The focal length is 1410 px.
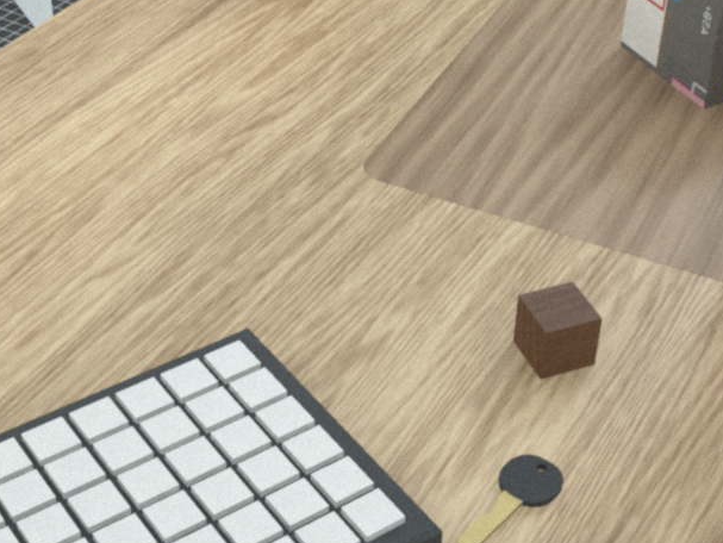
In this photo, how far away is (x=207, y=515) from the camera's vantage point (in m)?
0.491

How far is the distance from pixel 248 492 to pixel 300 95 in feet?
0.955

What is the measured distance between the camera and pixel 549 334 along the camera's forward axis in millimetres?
553

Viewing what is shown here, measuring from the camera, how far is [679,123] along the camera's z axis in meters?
0.718

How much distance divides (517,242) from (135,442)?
21.1 cm

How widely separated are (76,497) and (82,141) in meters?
0.251

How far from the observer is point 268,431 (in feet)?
1.714

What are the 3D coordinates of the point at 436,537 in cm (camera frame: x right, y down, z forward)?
(2.6, 9.3, 48.9)

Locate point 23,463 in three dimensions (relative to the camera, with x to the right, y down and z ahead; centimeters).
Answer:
(-12.0, 6.8, 50.5)

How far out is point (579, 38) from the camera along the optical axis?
0.784 m

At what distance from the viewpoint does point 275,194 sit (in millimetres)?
664

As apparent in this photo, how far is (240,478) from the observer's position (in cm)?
50.5

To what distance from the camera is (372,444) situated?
53.8cm

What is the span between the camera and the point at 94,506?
490 millimetres

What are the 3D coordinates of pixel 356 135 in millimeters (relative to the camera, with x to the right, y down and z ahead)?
(-2, -68, 705)
